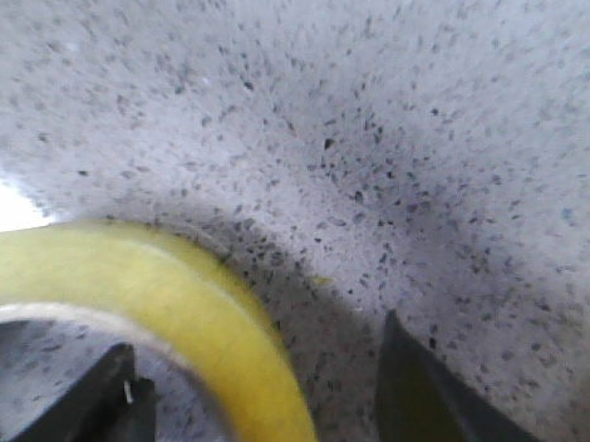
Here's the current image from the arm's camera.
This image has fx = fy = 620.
The side of the gripper that the tape is on is the left.
In the tool frame, the up-or-down offset from the tool line to the tape is 19 mm up.
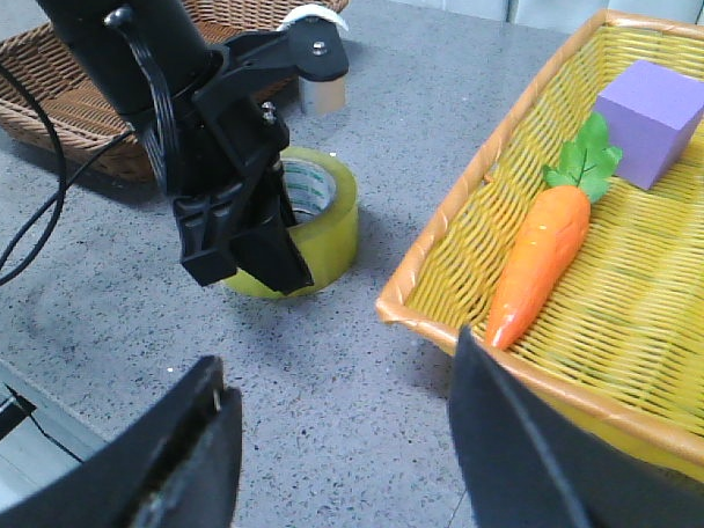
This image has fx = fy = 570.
The side of the gripper that the toy carrot is on is the right.
